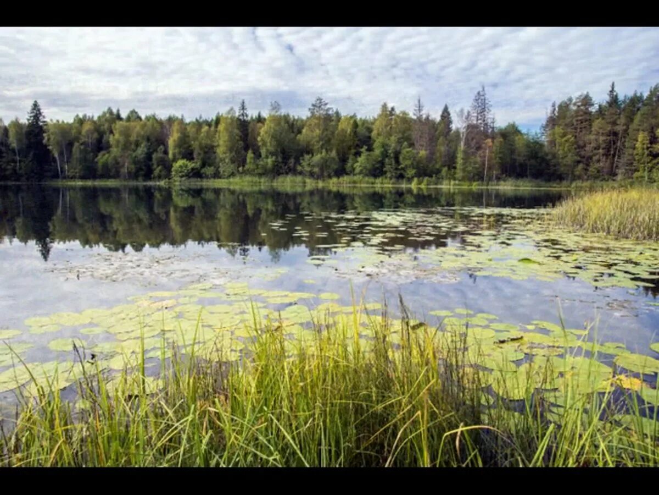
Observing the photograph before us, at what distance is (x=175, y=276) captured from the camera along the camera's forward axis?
518 centimetres

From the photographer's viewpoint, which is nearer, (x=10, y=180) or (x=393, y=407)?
(x=393, y=407)

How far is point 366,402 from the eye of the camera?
1.86m

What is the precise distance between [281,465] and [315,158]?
1370 inches

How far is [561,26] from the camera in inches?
44.5

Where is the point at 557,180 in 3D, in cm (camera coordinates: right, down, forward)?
(1758, -514, 3353)

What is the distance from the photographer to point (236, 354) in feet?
9.48

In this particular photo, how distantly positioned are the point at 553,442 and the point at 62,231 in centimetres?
985

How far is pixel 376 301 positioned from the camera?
166 inches

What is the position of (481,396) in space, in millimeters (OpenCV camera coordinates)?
(759, 745, 2174)

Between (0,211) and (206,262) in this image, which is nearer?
(206,262)

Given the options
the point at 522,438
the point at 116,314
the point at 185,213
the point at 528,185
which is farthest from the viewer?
the point at 528,185

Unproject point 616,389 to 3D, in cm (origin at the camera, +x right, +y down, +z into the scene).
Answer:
(164, 81, 248)

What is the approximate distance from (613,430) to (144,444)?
1749 mm

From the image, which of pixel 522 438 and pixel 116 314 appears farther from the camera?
pixel 116 314

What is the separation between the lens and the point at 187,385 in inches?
74.9

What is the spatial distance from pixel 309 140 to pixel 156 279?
3438 cm

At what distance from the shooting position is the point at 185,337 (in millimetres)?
3074

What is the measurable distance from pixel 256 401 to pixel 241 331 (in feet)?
4.96

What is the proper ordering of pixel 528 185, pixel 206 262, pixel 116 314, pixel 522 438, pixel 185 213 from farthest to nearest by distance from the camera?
pixel 528 185, pixel 185 213, pixel 206 262, pixel 116 314, pixel 522 438

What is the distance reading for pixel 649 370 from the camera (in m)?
2.67

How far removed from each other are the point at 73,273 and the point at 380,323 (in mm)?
4564

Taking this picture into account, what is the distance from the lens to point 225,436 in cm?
170
